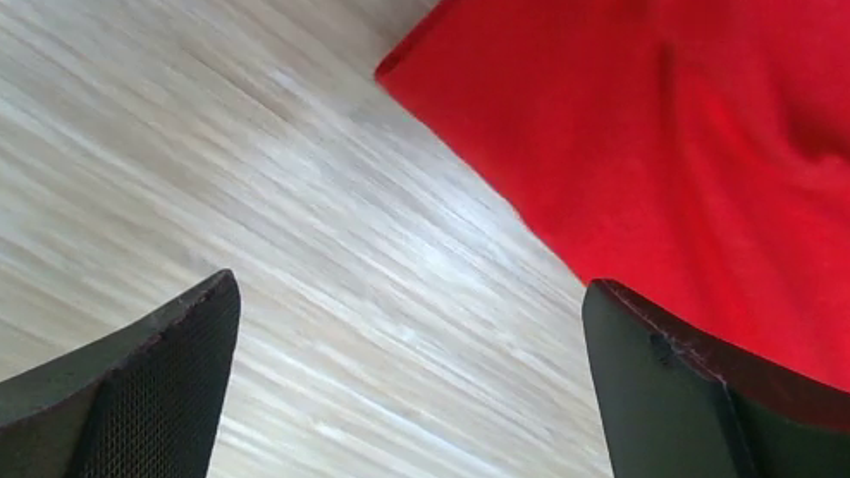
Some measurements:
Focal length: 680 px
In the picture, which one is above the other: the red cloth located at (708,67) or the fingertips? The red cloth located at (708,67) appears above the fingertips in the picture.
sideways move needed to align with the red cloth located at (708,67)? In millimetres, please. Approximately 81 millimetres to the right.
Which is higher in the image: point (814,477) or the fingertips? The fingertips are higher in the image.
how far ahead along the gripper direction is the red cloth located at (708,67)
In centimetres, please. The red cloth located at (708,67): 6.7 centimetres.
